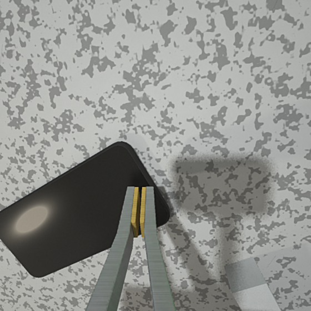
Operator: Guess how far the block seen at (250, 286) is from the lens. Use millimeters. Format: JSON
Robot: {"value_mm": 130}
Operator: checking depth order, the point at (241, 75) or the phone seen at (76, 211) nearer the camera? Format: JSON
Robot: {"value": "point at (241, 75)"}
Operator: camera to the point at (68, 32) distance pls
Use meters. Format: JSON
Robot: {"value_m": 0.122}
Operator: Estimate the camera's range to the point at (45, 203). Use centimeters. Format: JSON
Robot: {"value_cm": 15.1}
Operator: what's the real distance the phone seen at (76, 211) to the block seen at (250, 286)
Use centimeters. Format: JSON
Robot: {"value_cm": 14.2}
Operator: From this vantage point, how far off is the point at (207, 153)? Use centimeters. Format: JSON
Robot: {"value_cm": 13.2}
